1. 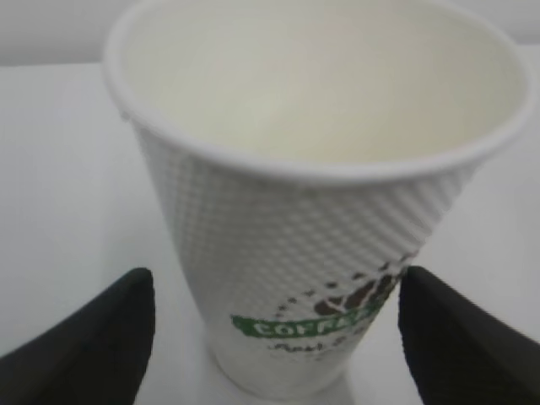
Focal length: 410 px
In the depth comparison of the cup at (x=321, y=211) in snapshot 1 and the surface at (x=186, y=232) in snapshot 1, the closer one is the cup at (x=321, y=211) in snapshot 1.
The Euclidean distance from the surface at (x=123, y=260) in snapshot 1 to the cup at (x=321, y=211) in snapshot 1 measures 13.4 centimetres.
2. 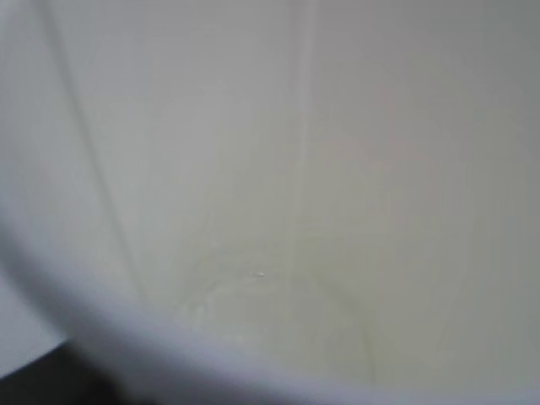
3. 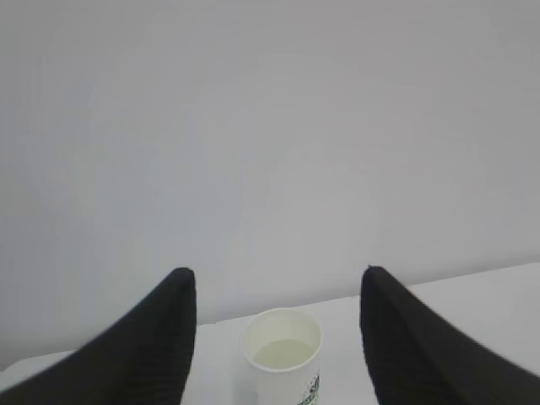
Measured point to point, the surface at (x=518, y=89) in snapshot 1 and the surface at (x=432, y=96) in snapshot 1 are 2.6 centimetres apart.
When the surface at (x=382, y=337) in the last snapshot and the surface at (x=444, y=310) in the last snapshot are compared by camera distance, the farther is the surface at (x=444, y=310) in the last snapshot.
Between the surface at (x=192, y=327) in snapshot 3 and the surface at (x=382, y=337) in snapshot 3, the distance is 5.1 centimetres.
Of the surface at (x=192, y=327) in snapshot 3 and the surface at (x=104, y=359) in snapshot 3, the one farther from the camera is the surface at (x=192, y=327) in snapshot 3.
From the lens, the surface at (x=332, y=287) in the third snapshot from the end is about 8.3 centimetres away.
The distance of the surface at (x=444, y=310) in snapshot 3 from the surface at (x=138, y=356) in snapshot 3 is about 54.7 centimetres.
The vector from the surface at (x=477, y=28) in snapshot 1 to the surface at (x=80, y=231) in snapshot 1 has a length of 16.6 centimetres.
